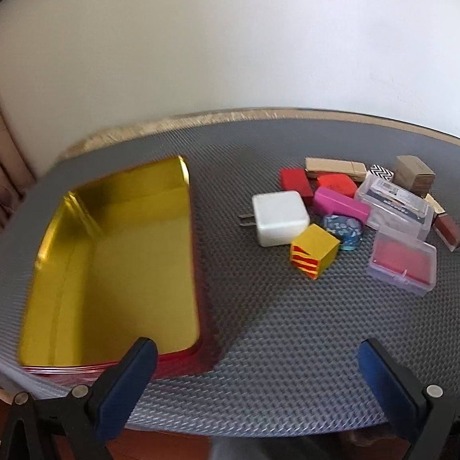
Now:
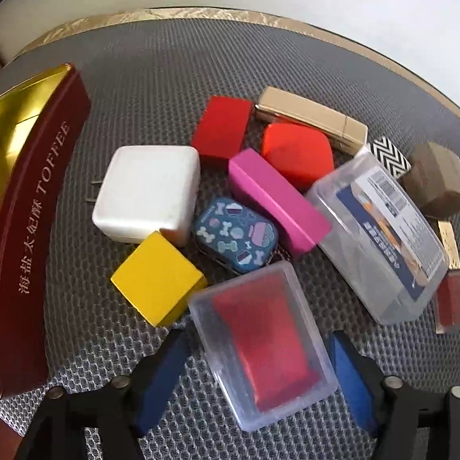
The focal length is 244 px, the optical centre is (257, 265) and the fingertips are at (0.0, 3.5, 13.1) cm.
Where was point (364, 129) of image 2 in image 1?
[363, 165]
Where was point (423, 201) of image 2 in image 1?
[408, 187]
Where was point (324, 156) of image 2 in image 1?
[351, 184]
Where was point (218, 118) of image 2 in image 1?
[291, 176]
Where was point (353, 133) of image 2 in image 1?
[359, 169]
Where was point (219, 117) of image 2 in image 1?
[291, 175]
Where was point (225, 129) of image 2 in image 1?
[299, 183]
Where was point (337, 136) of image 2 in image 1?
[352, 174]
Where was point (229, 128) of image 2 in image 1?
[300, 182]
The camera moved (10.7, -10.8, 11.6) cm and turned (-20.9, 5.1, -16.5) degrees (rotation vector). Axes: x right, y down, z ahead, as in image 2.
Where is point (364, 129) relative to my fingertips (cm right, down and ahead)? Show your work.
In image 1: (363, 165)
Lens distortion: too large to triangulate
Depth ≈ 14.3 cm
Right of the camera ≈ 7.6 cm
Down from the camera ≈ -9.7 cm
Offset = (right, down, depth) − fingertips = (7.6, -9.7, 14.3) − (0.0, 3.5, 13.1) = (7.6, -13.2, 1.2) cm
Would closing now pinch that exact spot? no
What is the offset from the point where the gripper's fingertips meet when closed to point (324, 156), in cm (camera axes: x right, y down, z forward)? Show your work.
In image 1: (351, 184)
Lens distortion: too large to triangulate
Depth ≈ 13.7 cm
Right of the camera ≈ 4.2 cm
Down from the camera ≈ -6.8 cm
Offset = (right, down, depth) − fingertips = (4.2, -6.8, 13.7) − (0.0, 3.5, 13.1) = (4.2, -10.3, 0.6) cm
Would closing now pinch that exact spot? no
